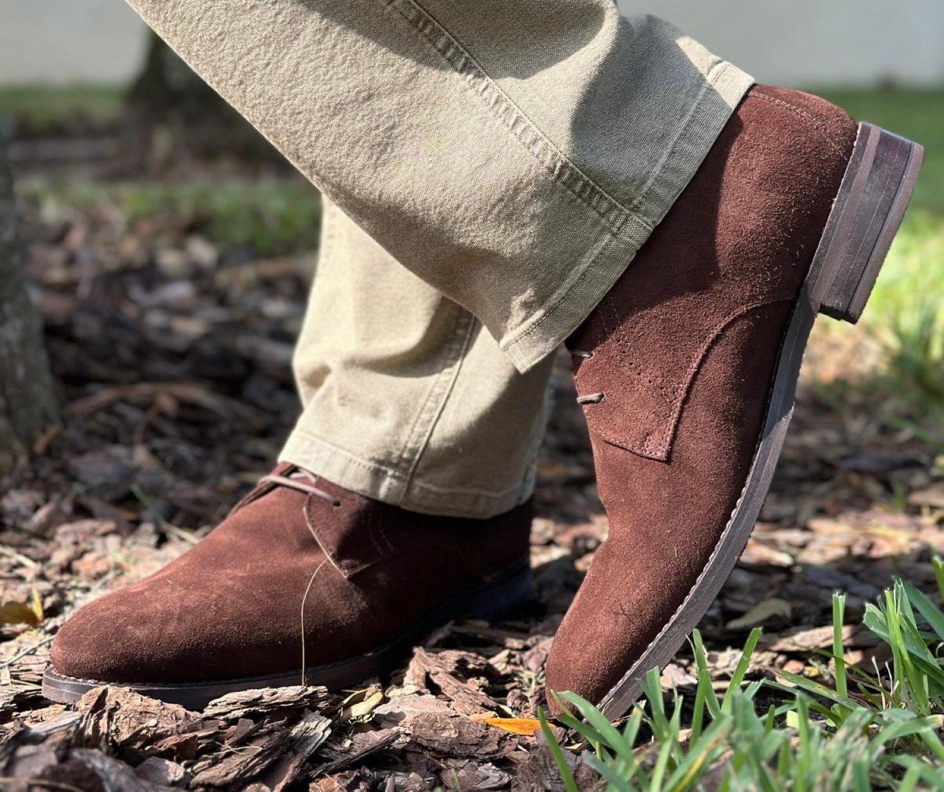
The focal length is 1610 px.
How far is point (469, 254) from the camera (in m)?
0.666
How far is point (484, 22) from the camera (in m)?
0.653
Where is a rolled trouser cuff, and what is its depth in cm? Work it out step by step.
Location: (399, 482)
Opposite edges: (280, 454), (520, 503)
Apparent span = sqrt((520 - 280)^2 + (503 - 454)^2) = 245 px
Real span ≈ 11.5 cm
Distance from the camera = focal length * real span / apparent span = 1610 * 11.5 / 245 = 75.6 cm
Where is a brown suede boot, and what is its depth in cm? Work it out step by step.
Location: (717, 370)
Opposite edges: (551, 705), (820, 101)
Apparent span = sqrt((820 - 551)^2 + (705 - 101)^2) = 661 px
Real span ≈ 27.9 cm
Distance from the camera = focal length * real span / apparent span = 1610 * 27.9 / 661 = 68.0 cm
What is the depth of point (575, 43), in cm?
66.6
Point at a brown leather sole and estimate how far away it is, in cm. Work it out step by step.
Location: (821, 294)
Opposite edges: (613, 718), (902, 138)
Apparent span = sqrt((902 - 613)^2 + (718 - 138)^2) = 648 px
Real span ≈ 27.2 cm
Distance from the camera = focal length * real span / apparent span = 1610 * 27.2 / 648 = 67.6 cm
